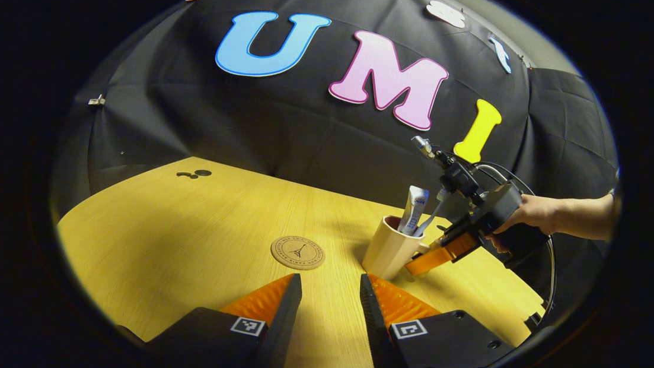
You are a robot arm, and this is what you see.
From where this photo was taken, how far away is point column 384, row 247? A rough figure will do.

approximately 27 centimetres

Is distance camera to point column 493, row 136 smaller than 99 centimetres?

yep

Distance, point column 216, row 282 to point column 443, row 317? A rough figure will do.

approximately 23 centimetres

